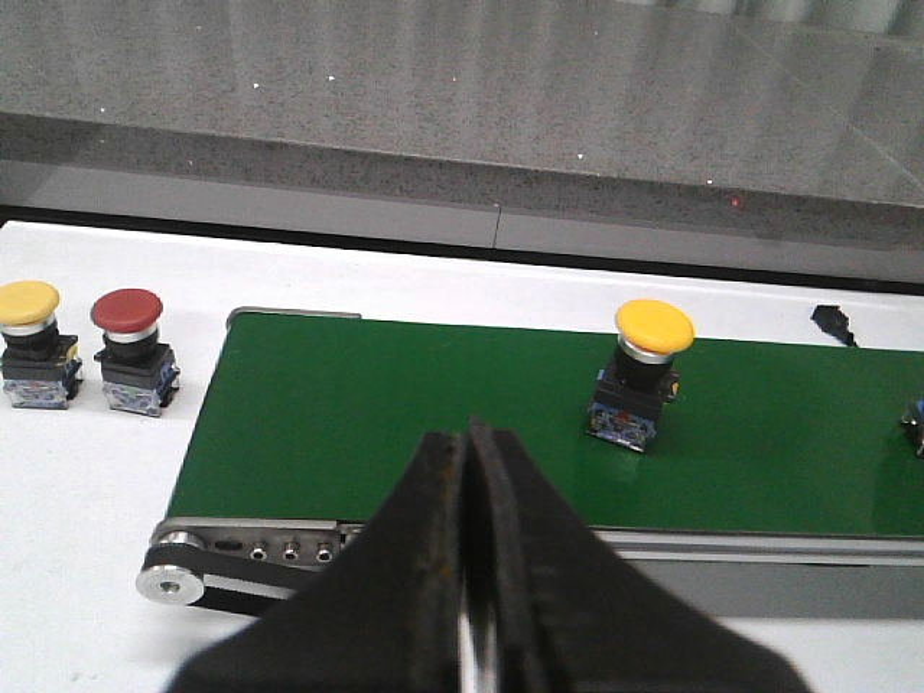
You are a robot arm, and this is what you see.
- What is the Euclidean distance between the red button seen at column 126, row 311 and the yellow button seen at column 659, row 328 in millimeters? Format: JSON
- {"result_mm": 297}
- Jaw opening for the yellow button seen at column 659, row 328 in millimeters? Format: JSON
- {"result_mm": 38}
- Estimate the camera's range to the red button seen at column 126, row 311. Use millimeters. Format: JSON
- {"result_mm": 411}
- depth of the yellow button seen at column 659, row 328
Use millimeters. Format: JSON
- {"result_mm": 348}
